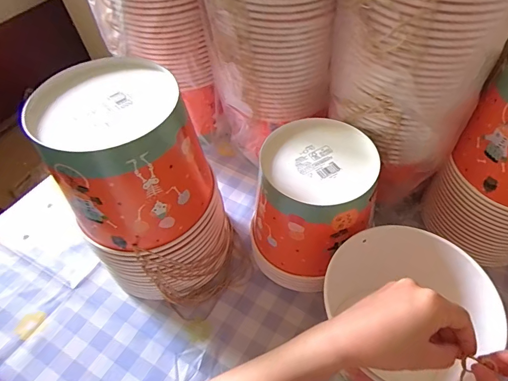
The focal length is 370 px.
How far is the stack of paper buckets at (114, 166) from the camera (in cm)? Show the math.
Edges: (73, 65), (209, 297)
True size ≈ 30.4 cm
Size in pixels = √((209 − 73)² + (297 − 65)²) = 269 px
Depth = focal length × true size ÷ size in pixels = 370 × 30.4 ÷ 269 = 41.8 cm
